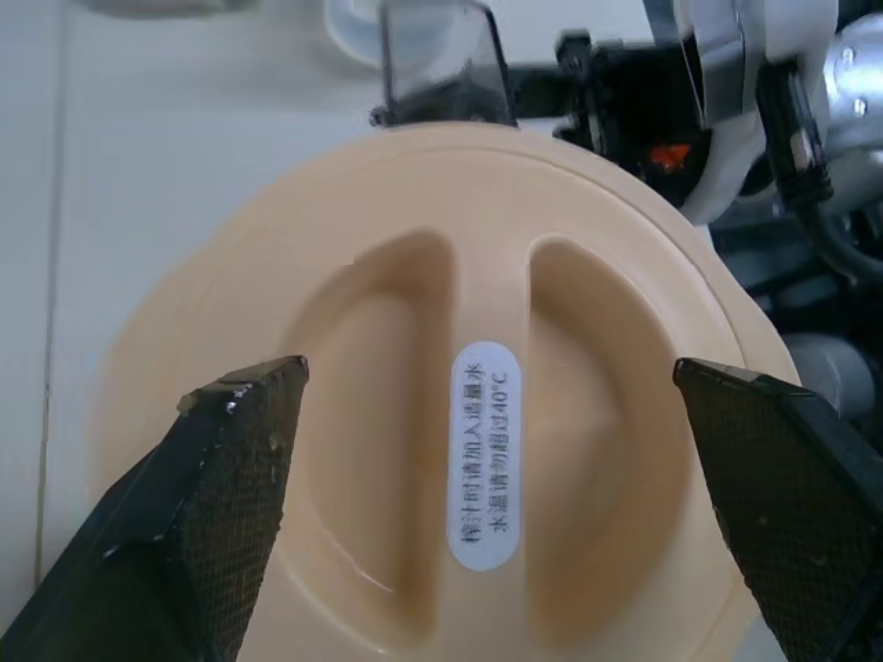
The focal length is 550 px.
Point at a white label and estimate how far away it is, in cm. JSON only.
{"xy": [486, 375], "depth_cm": 9.9}
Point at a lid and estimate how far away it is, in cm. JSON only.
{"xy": [476, 283], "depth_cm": 10.5}
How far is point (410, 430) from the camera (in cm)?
11.3
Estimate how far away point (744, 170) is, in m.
0.17
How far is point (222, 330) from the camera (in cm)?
10.3
